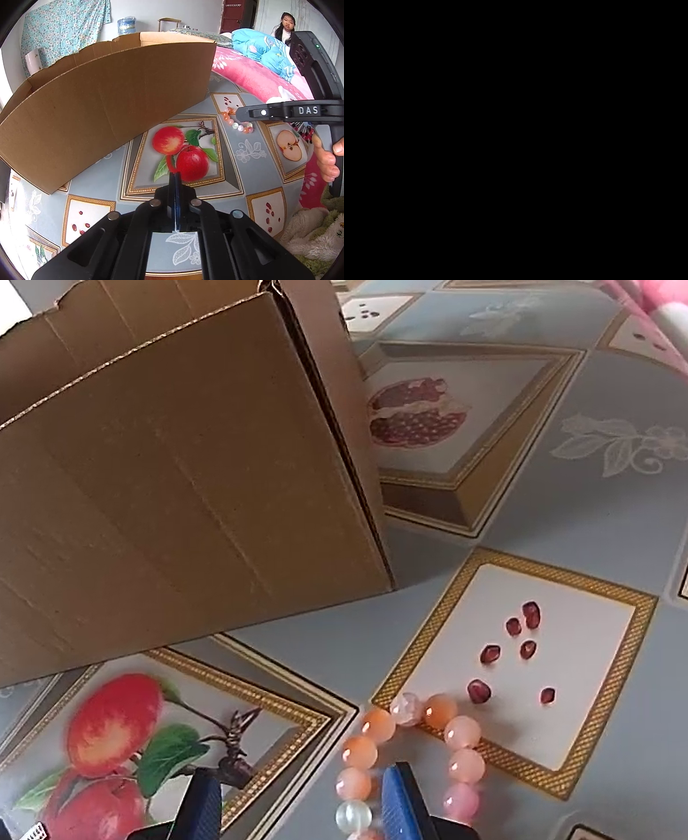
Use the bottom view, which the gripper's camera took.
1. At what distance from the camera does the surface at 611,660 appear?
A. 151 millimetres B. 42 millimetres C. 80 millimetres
A.
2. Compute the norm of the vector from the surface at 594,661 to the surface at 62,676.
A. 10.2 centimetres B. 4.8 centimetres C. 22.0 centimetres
C.
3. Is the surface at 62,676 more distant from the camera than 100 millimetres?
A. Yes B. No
A.
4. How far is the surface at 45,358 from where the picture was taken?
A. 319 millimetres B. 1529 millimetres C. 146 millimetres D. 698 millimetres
A.
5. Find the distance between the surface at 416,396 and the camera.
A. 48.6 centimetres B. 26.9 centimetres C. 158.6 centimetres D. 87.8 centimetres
B.
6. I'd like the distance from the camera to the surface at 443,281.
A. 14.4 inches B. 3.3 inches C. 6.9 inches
A.
